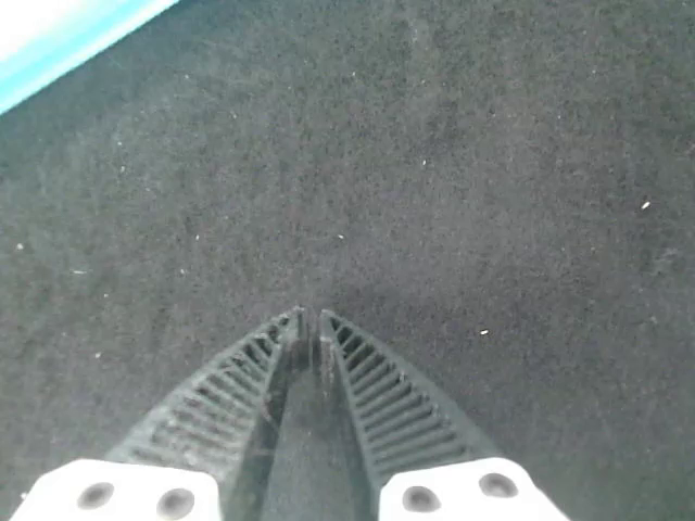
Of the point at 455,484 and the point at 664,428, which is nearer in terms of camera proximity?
the point at 455,484

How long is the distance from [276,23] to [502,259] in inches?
4.08

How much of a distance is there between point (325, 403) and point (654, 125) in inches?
5.16

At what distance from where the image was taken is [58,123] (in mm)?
159

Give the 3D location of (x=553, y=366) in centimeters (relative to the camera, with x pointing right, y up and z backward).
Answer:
(6.3, -3.3, -14.8)

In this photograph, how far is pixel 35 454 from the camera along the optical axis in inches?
5.98

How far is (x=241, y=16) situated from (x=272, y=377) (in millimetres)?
116

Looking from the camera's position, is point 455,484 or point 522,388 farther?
point 522,388

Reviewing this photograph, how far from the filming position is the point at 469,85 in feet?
0.51

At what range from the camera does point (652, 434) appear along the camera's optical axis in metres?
0.15

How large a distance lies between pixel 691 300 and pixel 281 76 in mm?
143

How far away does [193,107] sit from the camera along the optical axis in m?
0.16

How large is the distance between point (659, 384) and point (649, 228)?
4.7cm

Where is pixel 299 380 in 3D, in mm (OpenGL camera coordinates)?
(-12, -35, -138)

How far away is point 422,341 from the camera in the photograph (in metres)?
0.15

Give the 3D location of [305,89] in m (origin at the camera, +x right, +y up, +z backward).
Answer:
(-0.011, 0.053, -0.157)

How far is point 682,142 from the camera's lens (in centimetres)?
15.2

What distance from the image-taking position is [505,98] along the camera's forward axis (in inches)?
6.09

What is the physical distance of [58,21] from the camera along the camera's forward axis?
156mm

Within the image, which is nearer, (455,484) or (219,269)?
(455,484)

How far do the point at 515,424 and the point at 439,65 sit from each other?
113 mm
